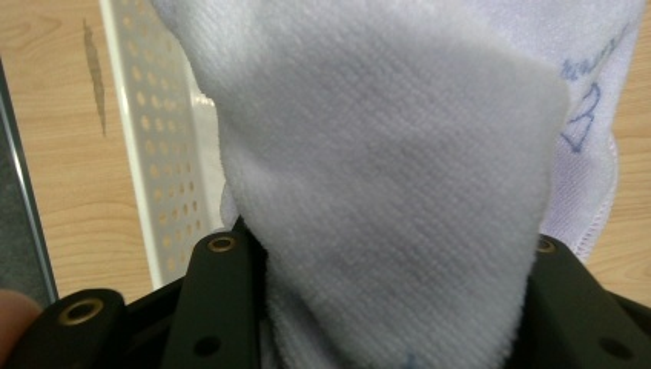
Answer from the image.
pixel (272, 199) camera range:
6.8 cm
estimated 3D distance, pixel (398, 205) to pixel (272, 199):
2.5 cm
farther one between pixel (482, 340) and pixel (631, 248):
pixel (631, 248)
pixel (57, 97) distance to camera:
26.7 cm
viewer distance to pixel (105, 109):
26.7 cm
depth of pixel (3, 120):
26.9 cm
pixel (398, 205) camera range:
6.0 cm
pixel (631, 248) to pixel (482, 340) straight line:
30.4 cm
